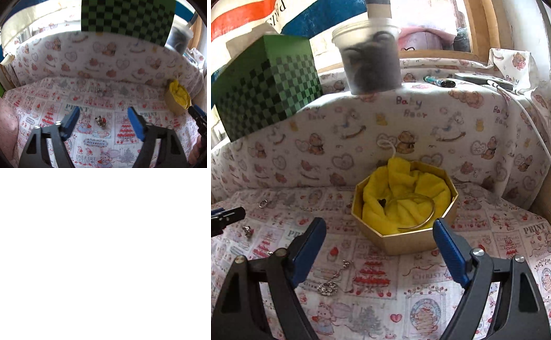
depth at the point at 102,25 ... 10.5 centimetres
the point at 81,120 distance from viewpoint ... 14.6 centimetres
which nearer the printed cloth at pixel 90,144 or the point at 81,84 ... the printed cloth at pixel 90,144
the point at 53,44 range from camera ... 14.9 centimetres
